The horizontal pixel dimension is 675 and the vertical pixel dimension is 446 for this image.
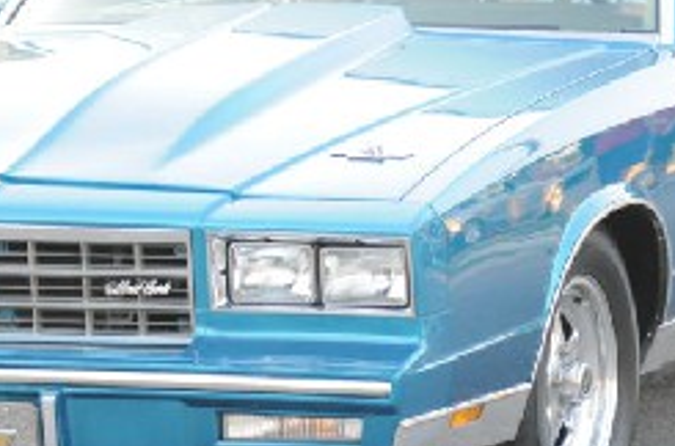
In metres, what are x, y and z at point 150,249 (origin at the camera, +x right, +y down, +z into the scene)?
(-0.34, 0.05, 6.15)

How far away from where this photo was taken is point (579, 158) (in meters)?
6.62

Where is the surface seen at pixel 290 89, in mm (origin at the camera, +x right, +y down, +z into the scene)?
(-93, -265, 6754)

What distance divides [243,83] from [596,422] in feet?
3.26

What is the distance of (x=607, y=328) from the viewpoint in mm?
6880

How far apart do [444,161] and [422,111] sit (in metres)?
0.33

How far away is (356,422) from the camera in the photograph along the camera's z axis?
239 inches

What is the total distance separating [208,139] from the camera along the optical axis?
6.45 meters

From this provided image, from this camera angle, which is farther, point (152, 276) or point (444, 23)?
point (444, 23)

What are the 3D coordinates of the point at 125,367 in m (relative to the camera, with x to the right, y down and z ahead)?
(-0.38, 0.26, 6.11)

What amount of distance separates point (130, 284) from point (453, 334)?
591 mm

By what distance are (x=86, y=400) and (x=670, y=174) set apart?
151cm

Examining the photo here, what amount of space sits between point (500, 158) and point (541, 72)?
0.61m

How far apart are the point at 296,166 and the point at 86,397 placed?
0.59 m

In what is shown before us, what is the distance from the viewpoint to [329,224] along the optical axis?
6069mm

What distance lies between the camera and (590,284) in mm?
6766

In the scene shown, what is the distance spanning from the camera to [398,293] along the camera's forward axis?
608cm

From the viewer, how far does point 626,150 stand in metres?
6.82

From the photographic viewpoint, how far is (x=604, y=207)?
6.67m

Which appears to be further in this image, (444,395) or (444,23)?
(444,23)
